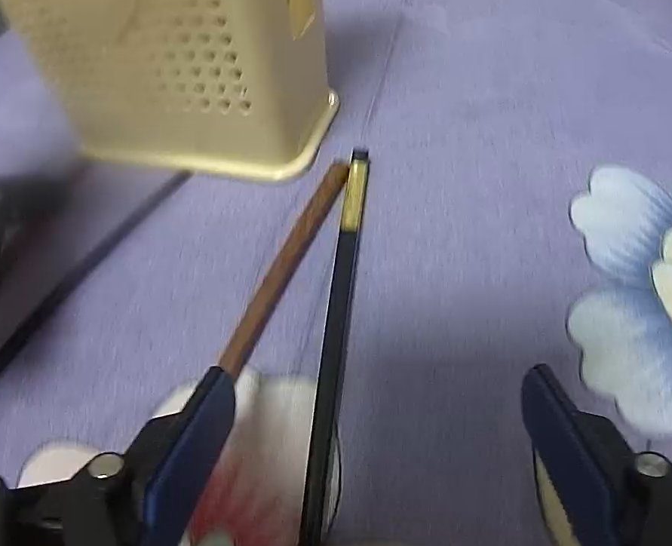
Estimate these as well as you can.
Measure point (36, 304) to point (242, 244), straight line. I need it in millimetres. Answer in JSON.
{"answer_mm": 97}
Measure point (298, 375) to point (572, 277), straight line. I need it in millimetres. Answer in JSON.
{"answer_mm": 99}
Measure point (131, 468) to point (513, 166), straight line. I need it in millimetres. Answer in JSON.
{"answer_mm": 170}
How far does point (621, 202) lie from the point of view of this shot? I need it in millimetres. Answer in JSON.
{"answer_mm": 160}
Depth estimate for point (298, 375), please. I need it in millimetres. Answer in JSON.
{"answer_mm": 142}
